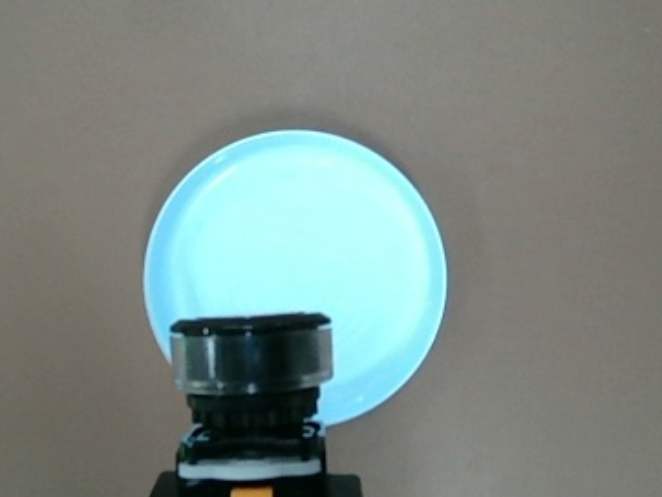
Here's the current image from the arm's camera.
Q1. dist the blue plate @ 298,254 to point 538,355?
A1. 0.169 meters.

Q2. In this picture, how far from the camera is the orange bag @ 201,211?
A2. This image doesn't seem to have an orange bag in it.

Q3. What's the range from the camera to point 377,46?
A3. 0.438 meters.

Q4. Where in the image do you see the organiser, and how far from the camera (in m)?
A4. I'd need a view that shows the organiser, and this one doesn't.

